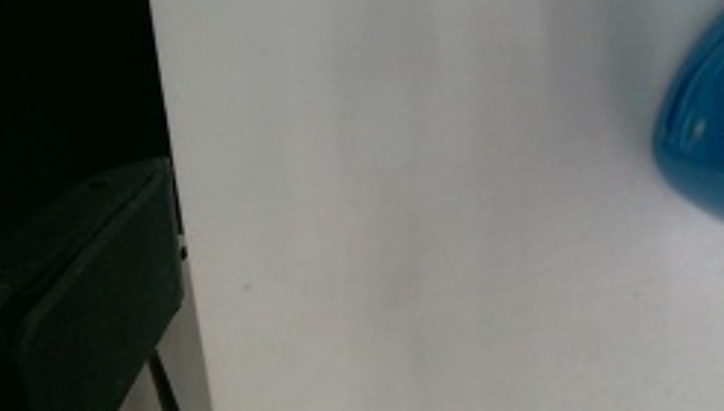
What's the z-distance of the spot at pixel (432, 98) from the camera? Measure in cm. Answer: Roughly 22.8 cm.
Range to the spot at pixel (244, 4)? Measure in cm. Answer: It's about 22.2 cm away.
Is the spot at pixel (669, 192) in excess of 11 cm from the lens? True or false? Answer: true
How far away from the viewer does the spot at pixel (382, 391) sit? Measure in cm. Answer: It's about 25.3 cm away.
